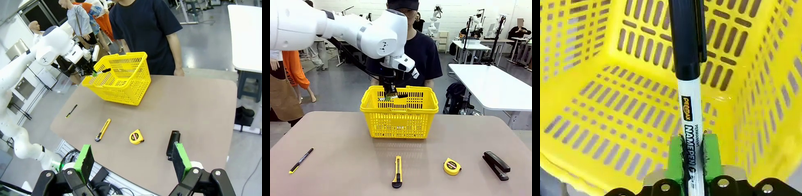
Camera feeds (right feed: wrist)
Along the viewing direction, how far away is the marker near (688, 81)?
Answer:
Approximately 125 mm
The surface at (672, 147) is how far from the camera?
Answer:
Approximately 139 mm
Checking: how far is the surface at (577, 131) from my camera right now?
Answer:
Approximately 285 mm
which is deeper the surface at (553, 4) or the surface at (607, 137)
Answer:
The surface at (607, 137)
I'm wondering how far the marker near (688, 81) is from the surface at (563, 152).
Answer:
Approximately 190 mm
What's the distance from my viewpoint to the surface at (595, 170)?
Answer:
Approximately 257 mm
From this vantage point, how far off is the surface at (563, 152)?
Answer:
Approximately 262 mm
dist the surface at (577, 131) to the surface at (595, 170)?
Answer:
Approximately 50 mm
